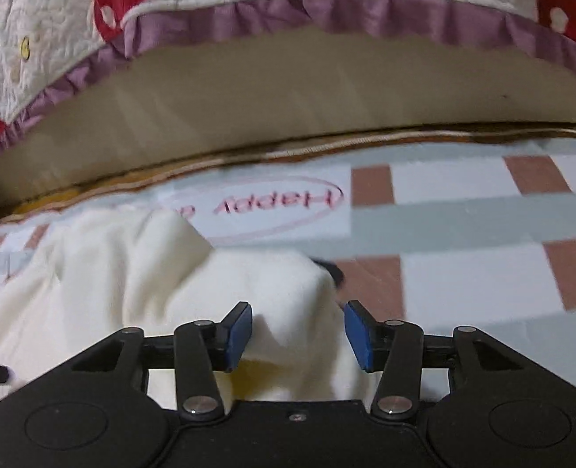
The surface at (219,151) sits 47.9 centimetres from the camera.
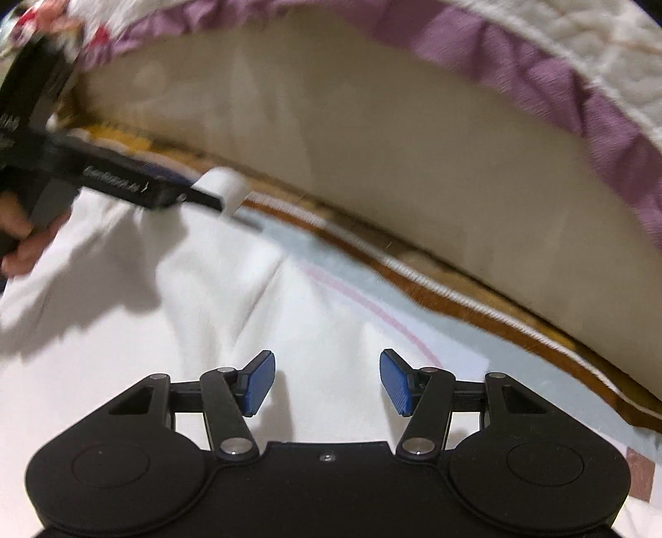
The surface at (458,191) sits 20.4 centimetres from the camera.
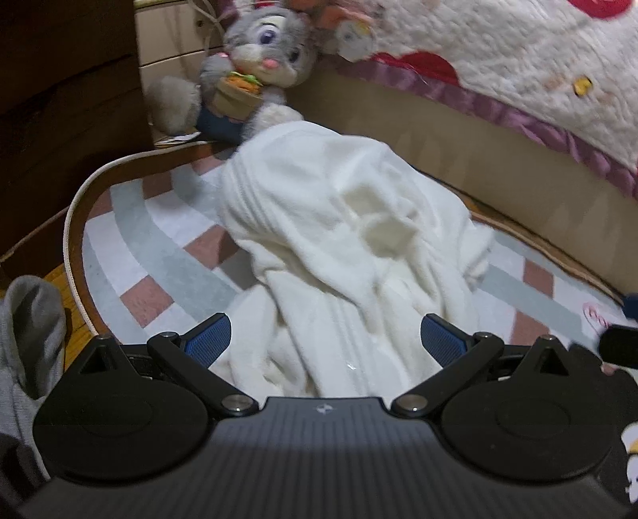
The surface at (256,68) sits 49.5 centimetres from the camera.
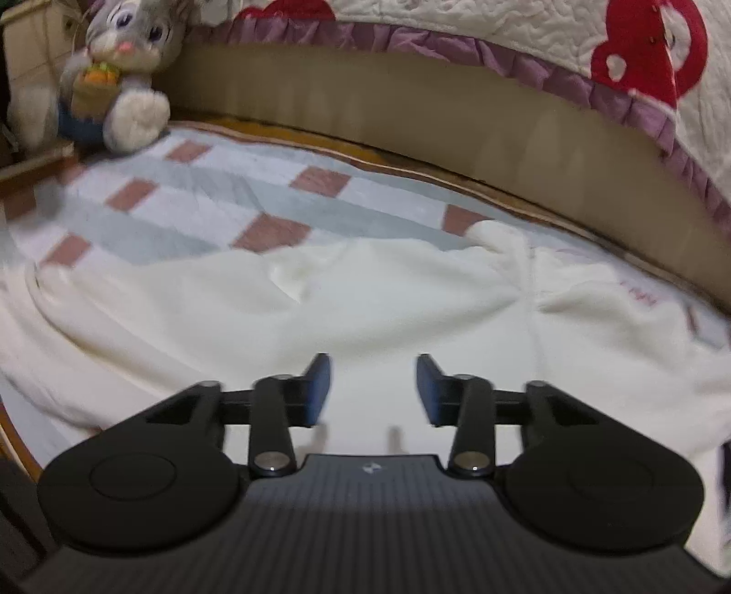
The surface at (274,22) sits 41.6 centimetres from the camera.
